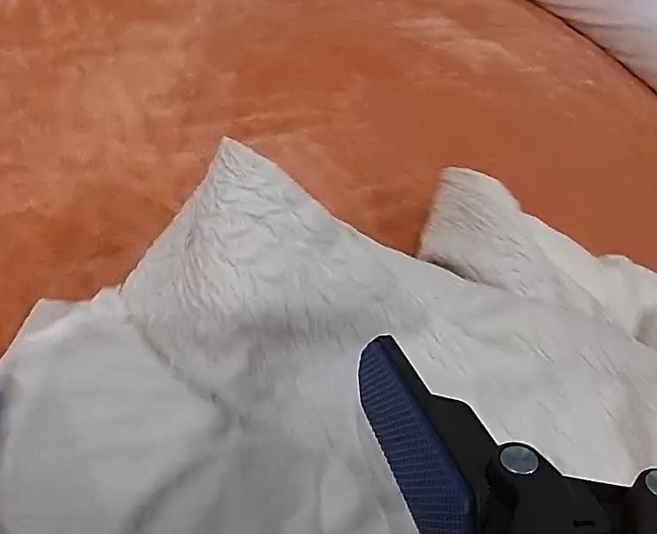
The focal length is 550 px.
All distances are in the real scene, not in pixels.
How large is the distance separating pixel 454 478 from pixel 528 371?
0.434 ft

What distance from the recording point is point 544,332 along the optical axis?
0.218 m

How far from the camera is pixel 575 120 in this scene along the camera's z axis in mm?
548

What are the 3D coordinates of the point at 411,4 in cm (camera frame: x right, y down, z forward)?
(10.2, -27.5, 54.9)

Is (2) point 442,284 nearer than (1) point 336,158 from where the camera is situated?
Yes

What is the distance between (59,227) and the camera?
242 millimetres

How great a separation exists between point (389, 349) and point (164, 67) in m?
0.288

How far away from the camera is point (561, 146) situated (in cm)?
49.7

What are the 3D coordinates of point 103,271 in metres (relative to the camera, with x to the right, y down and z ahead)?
(-0.104, 0.003, 0.241)

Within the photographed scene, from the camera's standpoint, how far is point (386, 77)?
43.2 centimetres

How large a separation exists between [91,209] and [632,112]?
0.705 metres

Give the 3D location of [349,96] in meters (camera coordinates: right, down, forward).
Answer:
(0.019, -0.123, 0.396)

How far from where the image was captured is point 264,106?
0.352 m

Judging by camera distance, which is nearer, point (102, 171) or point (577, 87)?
point (102, 171)

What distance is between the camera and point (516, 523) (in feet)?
0.235

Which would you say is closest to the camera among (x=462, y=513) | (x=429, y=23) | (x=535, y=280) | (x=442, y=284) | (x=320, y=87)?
(x=462, y=513)

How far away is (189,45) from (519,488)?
1.186ft

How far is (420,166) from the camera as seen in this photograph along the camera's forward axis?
0.382 m

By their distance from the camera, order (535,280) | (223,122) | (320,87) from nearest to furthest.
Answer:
(535,280), (223,122), (320,87)

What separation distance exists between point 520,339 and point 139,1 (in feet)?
1.158

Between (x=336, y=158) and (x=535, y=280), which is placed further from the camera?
(x=336, y=158)

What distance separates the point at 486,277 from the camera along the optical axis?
0.850 ft

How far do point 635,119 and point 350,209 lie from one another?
0.546 m
